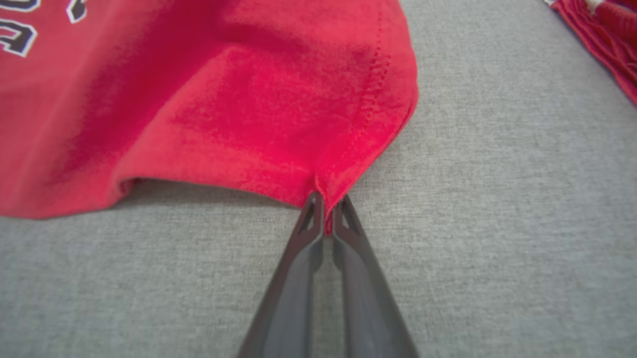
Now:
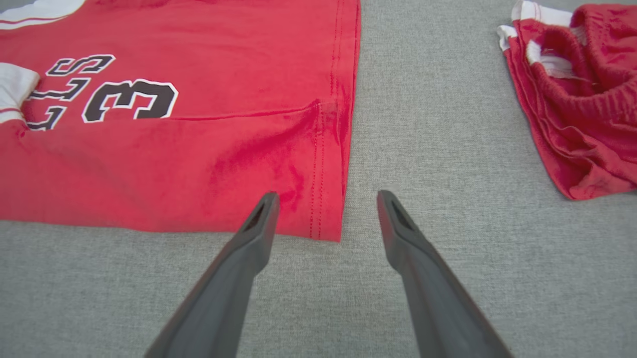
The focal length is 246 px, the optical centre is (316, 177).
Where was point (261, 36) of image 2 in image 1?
out of view
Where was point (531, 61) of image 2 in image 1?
[595, 4]
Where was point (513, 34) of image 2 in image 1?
out of view
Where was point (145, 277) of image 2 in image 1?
[63, 300]
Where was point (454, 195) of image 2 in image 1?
[548, 156]
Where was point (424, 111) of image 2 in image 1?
[477, 59]
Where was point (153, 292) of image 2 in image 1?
[73, 326]
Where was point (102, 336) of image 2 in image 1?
out of view
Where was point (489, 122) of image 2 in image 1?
[563, 71]
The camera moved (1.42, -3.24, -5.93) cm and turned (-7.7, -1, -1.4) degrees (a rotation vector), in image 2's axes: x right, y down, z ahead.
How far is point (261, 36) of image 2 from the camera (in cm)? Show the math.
Match in image 1: out of view, so can't triangulate
Depth ≈ 22.0 cm
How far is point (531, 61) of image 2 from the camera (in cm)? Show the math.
Match in image 1: (595, 4)
Lens distortion: too large to triangulate
Depth ≈ 17.8 cm
